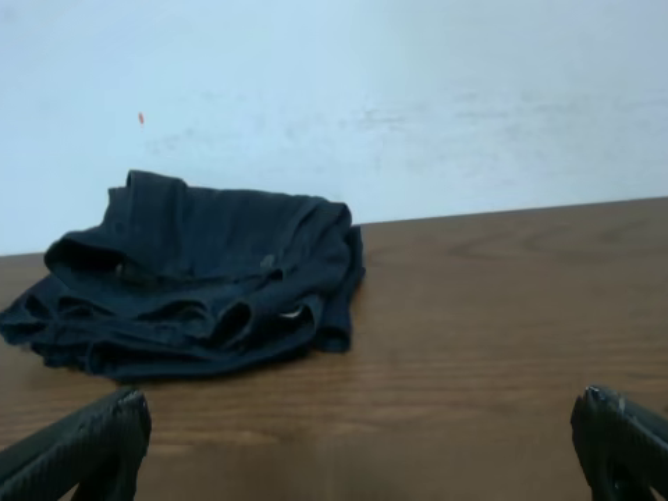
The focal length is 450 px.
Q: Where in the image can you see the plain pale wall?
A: (x=500, y=84)
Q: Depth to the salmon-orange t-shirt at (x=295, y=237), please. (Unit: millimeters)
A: Salmon-orange t-shirt not found.
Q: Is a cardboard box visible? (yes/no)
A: No.
